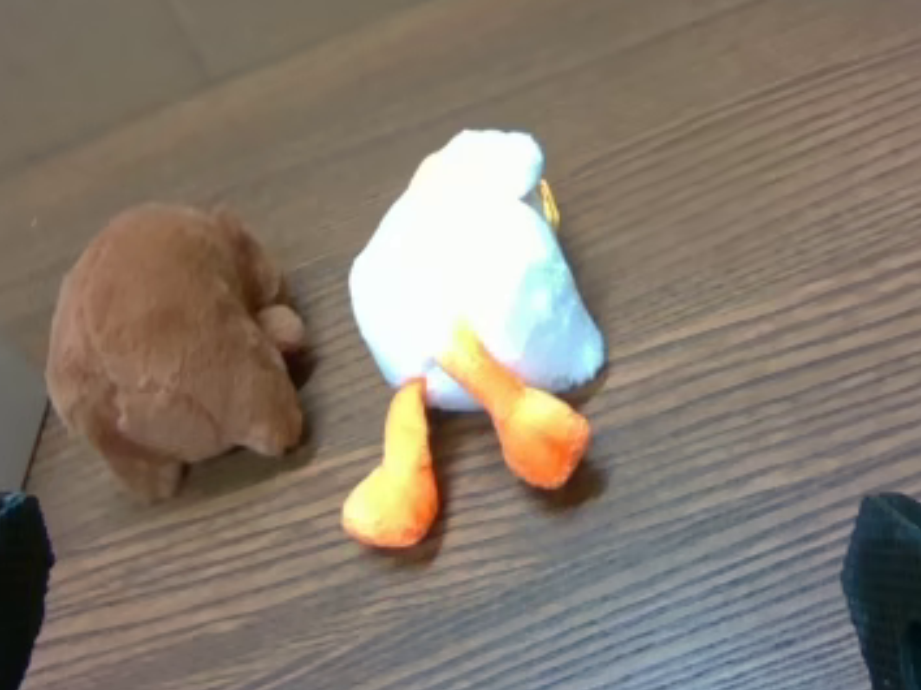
[request] The brown plush at (173, 331) stays where it is. Does the white duck plush at (480, 331) need to be moved left or right to reach it? Answer in JSON.
[reply] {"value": "left"}
[request] If we drive the gripper forward 0.07 metres, do the fingertips stop short of the point where they'd be even with the brown plush at (173, 331)? Answer in JSON.
[reply] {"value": true}
